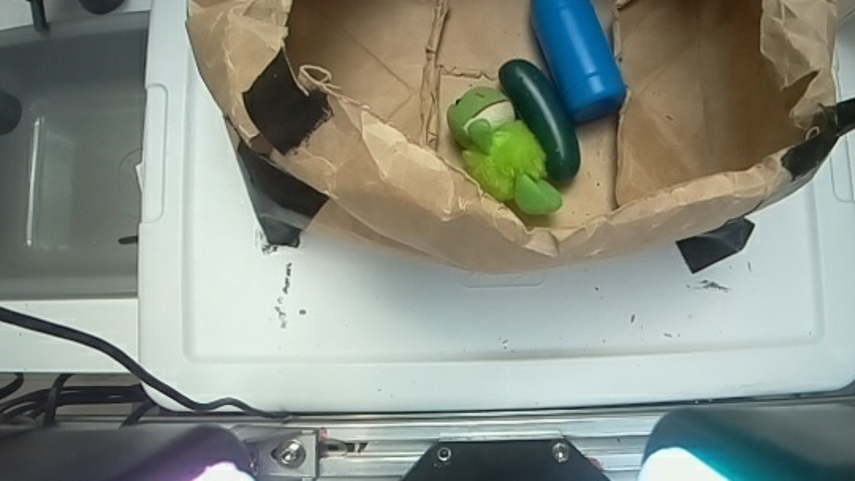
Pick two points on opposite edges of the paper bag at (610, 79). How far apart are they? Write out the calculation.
True size ~ 24.1 cm
Edges: (205, 79), (832, 79)
Size in the image = 832 - 205 = 627 px
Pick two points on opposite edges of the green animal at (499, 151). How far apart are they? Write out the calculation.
True size ~ 7.3 cm
Edges: (461, 98), (544, 214)
Size in the image = sqrt((544 - 461)**2 + (214 - 98)**2) = 143 px
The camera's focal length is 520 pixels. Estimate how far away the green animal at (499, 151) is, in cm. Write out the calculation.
Distance from the camera = focal length * true size / size in the image = 520 * 7.3 / 143 = 26.5 cm
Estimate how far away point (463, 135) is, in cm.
26.7
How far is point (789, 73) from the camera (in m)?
0.200
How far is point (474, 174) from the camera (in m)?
0.270
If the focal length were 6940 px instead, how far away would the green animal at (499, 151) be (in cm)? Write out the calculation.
Distance from the camera = focal length * true size / size in the image = 6940 * 7.3 / 143 = 354.3 cm
